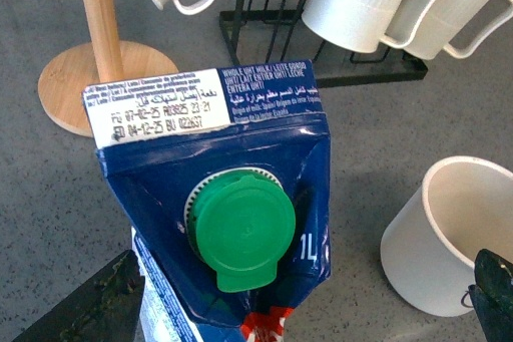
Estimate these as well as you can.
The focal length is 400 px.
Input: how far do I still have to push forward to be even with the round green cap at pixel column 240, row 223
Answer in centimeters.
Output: 1.4 centimetres
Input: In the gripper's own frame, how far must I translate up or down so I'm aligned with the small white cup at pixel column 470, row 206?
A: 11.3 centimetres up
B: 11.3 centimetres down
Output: B
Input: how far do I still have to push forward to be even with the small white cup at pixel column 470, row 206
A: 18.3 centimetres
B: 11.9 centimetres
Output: A
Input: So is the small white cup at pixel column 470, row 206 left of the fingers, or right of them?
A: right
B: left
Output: A
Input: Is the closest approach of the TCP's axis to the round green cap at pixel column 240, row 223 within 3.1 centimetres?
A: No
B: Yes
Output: B
